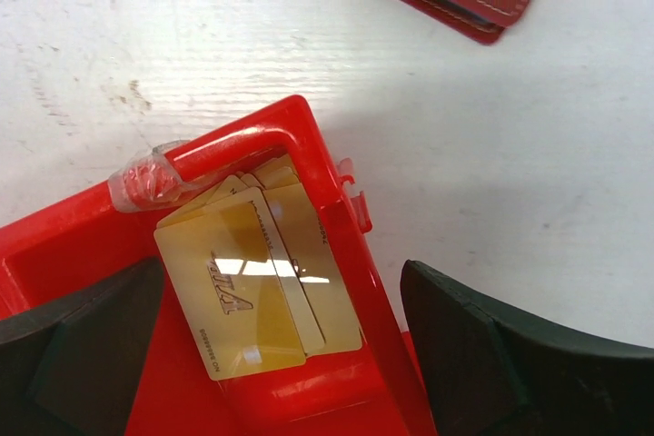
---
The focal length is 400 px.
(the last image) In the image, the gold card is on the left.
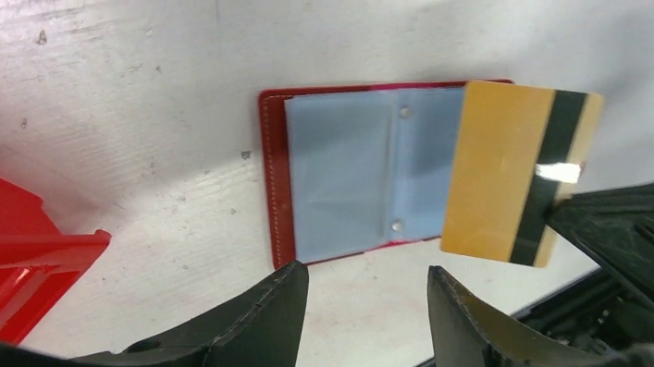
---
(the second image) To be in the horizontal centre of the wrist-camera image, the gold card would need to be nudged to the left.
